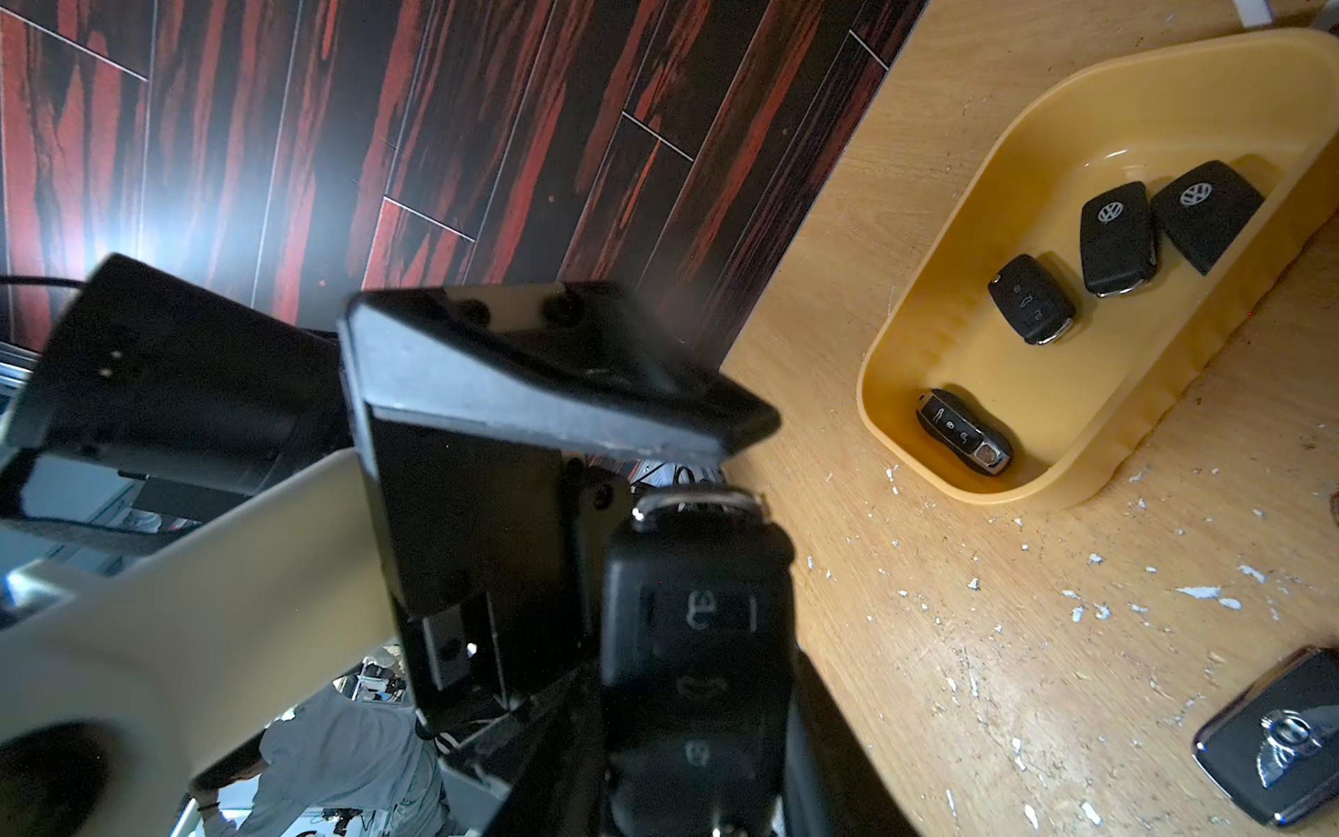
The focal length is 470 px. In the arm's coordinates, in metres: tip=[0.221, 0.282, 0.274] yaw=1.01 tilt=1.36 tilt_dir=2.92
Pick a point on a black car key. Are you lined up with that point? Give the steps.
Black car key: pixel (696, 622)
Going straight down, the gripper lands at: (1198, 775)
Error right in the picture ≈ 0.025 m (as if seen from straight overhead; perspective puts the point's pixel left of the landing spot)
Error up in the picture ≈ 0.002 m
Picture right, in the arm's axes = (cos(yaw), sin(yaw)) = (cos(1.01), sin(1.01)) = (0.532, 0.847)
Picture up, in the arm's axes = (-sin(yaw), cos(yaw)) = (-0.847, 0.532)
Move = error right * picture right + error up * picture up = 0.025 * (0.532, 0.847) + 0.002 * (-0.847, 0.532) = (0.012, 0.022) m
Goal = tip + move = (0.221, 0.282) + (0.012, 0.022) = (0.233, 0.304) m
Distance to move = sqrt(0.012^2 + 0.022^2) = 0.025 m
Lined up (within 0.02 m)? 0.025 >= 0.02, so no
